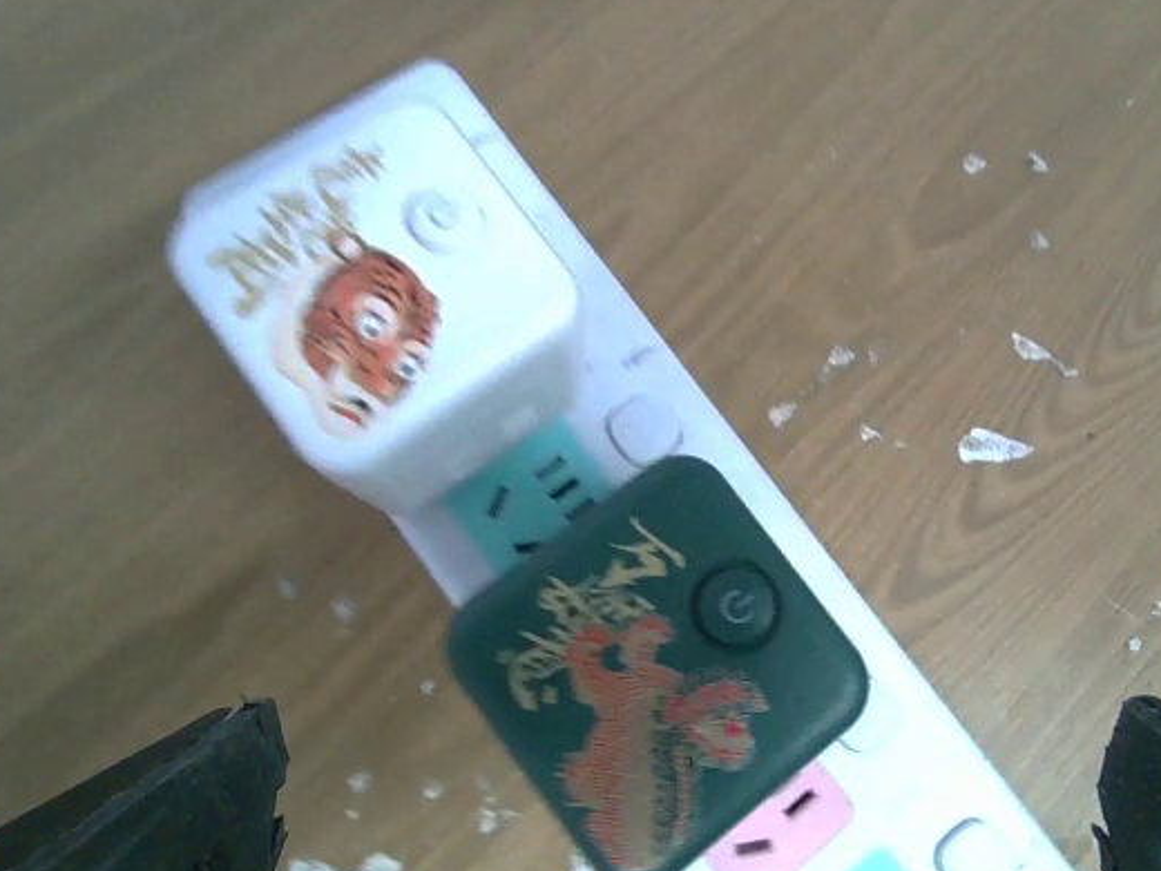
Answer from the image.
Looking at a transparency of this image from the side where it reads correctly, is the socket near <764, 849> to the left or right?
Answer:
right
If the photo were rotated 90 degrees counterclockwise, would the white charger near <398, 313> appear above or below the round power button near <735, 601>?
Answer:
below
Which of the round power button near <735, 601> or the white charger near <398, 313> would need the larger backdrop to be photographed in full?
Answer:
the white charger
In this photo, which edge of the round power button near <735, 601> faces toward the white charger near <398, 313>: left or right?
Answer:
left
After turning the picture upside down, would the white charger near <398, 313> end up nearer the top edge than the round power button near <735, 601>?
Answer:
no
